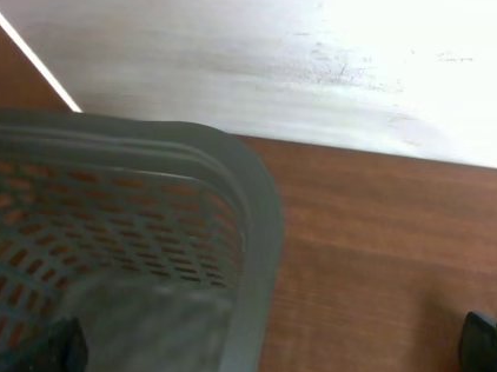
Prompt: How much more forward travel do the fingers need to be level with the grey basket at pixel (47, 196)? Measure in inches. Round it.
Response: approximately 8 inches

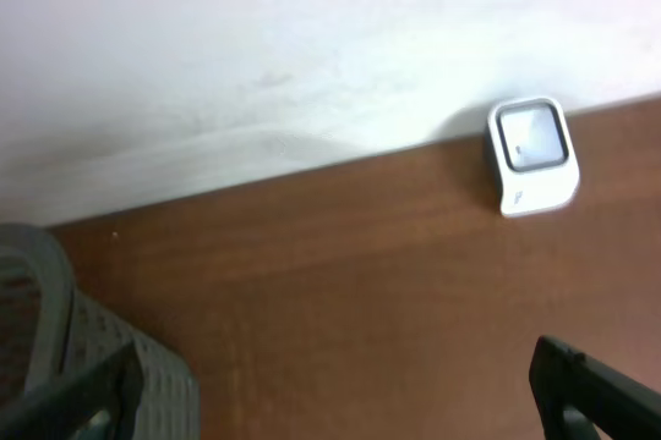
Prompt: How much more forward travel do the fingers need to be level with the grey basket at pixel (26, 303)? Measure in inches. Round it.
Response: approximately 7 inches

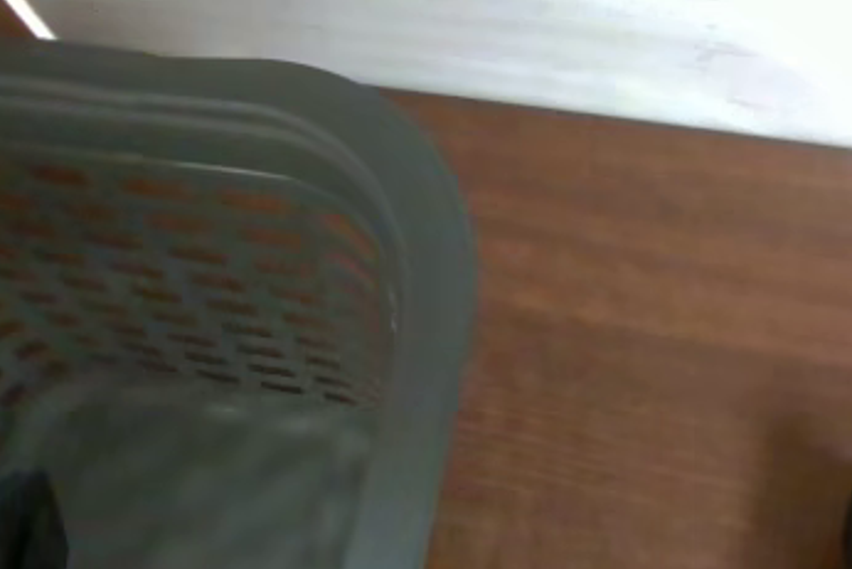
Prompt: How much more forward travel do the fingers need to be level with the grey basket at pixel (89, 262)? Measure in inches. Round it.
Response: approximately 9 inches

